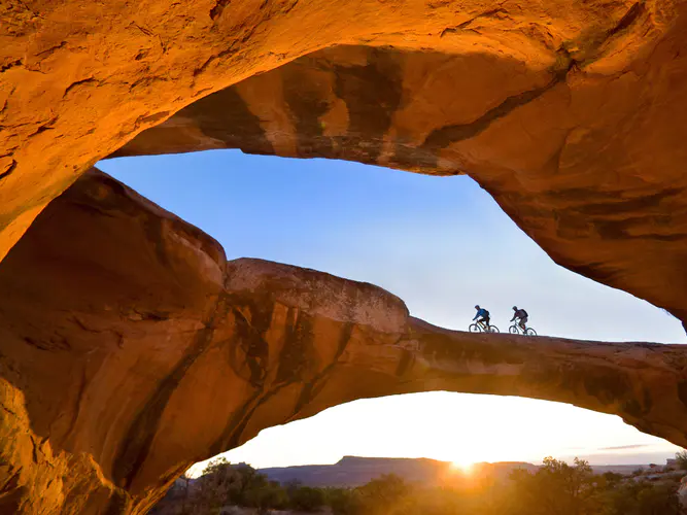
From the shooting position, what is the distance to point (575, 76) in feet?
11.7

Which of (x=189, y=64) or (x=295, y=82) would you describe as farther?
(x=295, y=82)

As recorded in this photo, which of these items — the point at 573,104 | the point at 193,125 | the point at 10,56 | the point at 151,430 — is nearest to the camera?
the point at 10,56

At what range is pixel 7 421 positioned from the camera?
146 inches

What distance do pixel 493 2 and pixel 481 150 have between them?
8.95 feet

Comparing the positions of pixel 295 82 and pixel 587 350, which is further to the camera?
pixel 587 350

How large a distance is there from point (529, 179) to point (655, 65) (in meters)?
1.90

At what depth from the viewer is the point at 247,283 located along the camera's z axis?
24.4ft

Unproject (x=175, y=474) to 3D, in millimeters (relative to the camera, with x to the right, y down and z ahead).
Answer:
(-2611, 3388, 7263)

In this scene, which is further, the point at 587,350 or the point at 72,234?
the point at 587,350

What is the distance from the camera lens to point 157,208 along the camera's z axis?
634cm

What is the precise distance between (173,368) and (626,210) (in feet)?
21.2

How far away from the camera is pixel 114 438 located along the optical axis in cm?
620

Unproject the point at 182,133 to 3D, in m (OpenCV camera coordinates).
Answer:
(-1.99, -1.54, 5.77)

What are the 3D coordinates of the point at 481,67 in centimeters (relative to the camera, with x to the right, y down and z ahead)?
(122, -167, 394)

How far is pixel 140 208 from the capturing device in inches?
241

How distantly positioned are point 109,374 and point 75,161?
4112 mm

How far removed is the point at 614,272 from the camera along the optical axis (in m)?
6.37

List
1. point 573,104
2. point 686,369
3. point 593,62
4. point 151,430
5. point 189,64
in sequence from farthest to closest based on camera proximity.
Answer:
point 686,369
point 151,430
point 573,104
point 593,62
point 189,64

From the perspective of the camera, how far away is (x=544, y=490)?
14.7 m

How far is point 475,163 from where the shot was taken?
5470mm

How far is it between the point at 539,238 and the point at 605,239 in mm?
851

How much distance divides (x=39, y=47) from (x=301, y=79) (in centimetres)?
325
